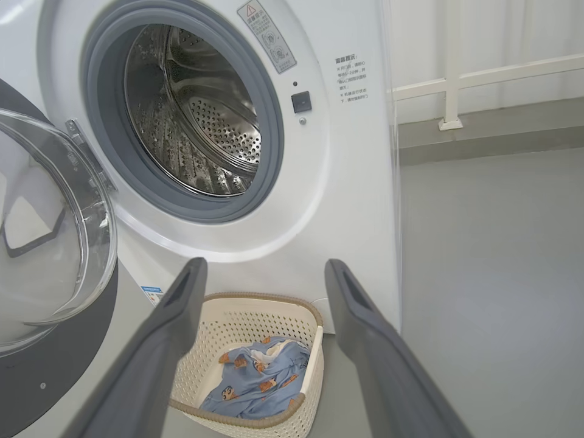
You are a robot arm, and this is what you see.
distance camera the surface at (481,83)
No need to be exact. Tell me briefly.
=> About 114 cm.
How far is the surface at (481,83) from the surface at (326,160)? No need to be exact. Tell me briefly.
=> Around 102 cm, point to point.
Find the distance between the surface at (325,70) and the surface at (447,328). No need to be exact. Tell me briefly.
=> About 52 cm, straight-line.
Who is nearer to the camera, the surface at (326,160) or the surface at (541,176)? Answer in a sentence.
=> The surface at (326,160) is nearer.
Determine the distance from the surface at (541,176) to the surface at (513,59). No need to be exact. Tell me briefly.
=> About 44 cm, straight-line.
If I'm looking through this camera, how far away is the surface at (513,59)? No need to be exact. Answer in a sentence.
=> The camera is 111 cm from the surface at (513,59).
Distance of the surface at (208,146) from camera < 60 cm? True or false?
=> False
